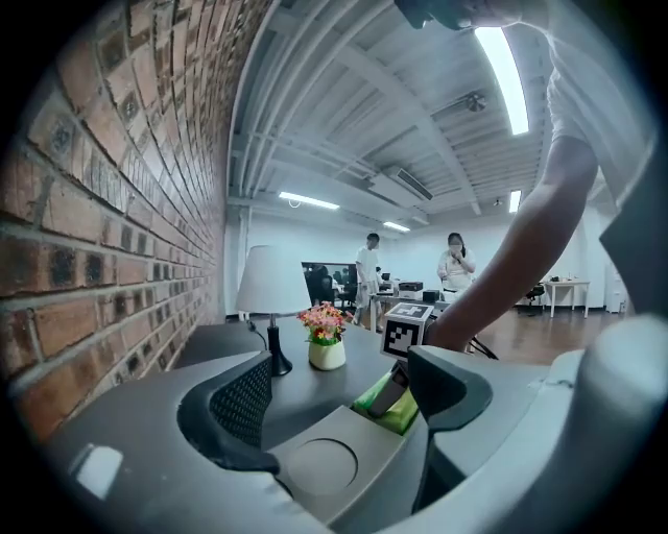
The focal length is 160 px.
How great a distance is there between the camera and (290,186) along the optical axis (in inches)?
125.28

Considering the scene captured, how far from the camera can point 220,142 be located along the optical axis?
85.6 cm

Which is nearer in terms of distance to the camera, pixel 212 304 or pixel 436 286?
pixel 212 304

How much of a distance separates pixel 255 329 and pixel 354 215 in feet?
14.045

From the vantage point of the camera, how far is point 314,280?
2302 mm

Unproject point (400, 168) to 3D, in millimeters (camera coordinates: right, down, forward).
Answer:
(1036, -1661, 2262)

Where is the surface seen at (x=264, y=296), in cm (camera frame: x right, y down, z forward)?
(-16.9, 6.6, 34.0)

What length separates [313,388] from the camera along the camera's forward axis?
0.337m

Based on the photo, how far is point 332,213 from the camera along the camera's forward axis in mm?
4087

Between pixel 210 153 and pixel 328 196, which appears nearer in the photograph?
pixel 210 153

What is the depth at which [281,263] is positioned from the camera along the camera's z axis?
37.7cm

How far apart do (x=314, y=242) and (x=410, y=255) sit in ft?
10.355

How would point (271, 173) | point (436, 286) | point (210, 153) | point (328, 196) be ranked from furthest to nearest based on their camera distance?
point (436, 286), point (328, 196), point (271, 173), point (210, 153)

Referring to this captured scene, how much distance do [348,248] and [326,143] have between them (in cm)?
315.7

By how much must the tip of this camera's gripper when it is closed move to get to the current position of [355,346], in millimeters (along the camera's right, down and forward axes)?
(60, 257, 468)

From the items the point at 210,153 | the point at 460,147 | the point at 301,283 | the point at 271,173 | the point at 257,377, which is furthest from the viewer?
the point at 271,173

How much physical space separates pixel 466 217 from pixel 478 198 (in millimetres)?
729

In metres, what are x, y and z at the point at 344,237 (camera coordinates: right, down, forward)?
(0.216, -0.949, 4.780)

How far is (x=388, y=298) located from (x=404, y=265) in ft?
12.393

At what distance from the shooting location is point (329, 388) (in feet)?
1.110

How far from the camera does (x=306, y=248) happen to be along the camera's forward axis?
13.589ft

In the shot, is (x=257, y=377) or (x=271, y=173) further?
(x=271, y=173)

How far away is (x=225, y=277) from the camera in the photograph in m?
3.171

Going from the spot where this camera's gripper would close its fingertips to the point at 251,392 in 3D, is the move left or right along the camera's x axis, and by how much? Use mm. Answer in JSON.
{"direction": "left", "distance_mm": 50}

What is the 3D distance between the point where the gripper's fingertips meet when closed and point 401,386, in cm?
17.2

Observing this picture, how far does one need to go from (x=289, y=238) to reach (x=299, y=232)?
12.36 inches

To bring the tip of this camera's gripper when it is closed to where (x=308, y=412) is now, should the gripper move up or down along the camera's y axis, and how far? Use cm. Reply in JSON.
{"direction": "down", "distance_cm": 24.9}
